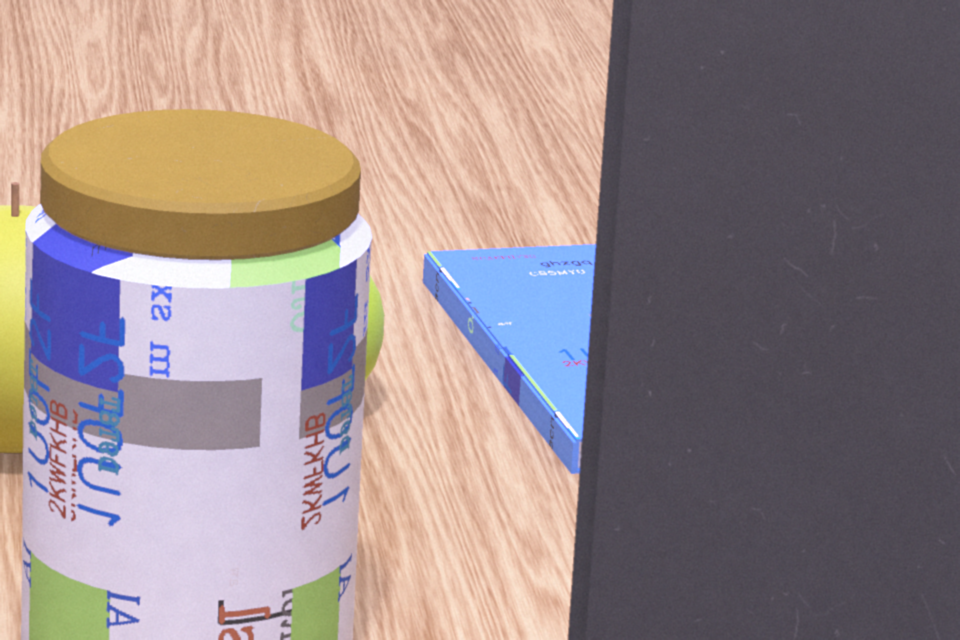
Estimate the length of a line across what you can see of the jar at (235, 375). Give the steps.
Physical span ≈ 8.7 cm
Edge pixels: (24, 373), (364, 377)
Apparent span = √((364 − 24)² + (377 − 373)²) = 340 px
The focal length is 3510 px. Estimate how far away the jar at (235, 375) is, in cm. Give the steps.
Distance = focal length × physical span ÷ apparent span = 3510 × 8.7 ÷ 340 = 89.8 cm
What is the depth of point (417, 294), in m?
1.214
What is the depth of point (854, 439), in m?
0.564
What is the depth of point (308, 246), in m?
0.870
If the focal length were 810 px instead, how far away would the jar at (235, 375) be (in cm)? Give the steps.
Distance = focal length × physical span ÷ apparent span = 810 × 8.7 ÷ 340 = 20.7 cm
